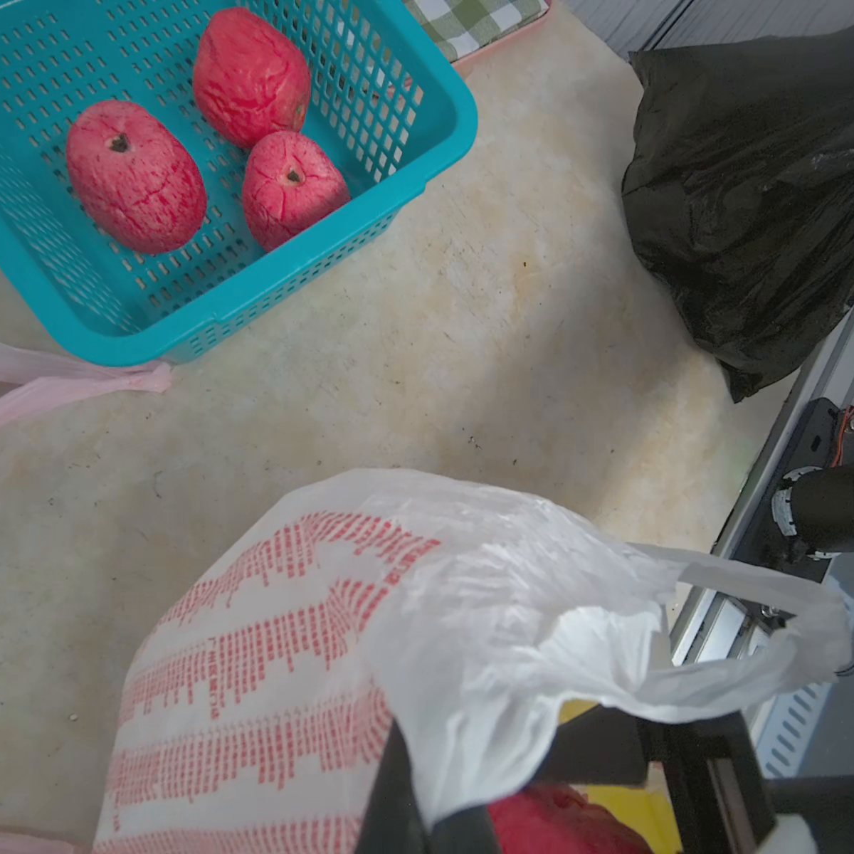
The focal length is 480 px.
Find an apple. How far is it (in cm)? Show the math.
Location: (130, 167)
Edge pixels: (93, 219), (175, 137)
Size in pixels = √((175 − 93)² + (219 − 137)²) = 116 px
True size ≈ 6.6 cm
Distance from the camera = focal length × true size / size in pixels = 480 × 6.6 / 116 = 27.3 cm
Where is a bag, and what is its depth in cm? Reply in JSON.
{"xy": [794, 137], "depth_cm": 30.8}
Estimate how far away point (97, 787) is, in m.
0.269
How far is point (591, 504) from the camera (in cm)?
36.7
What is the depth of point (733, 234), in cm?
35.7
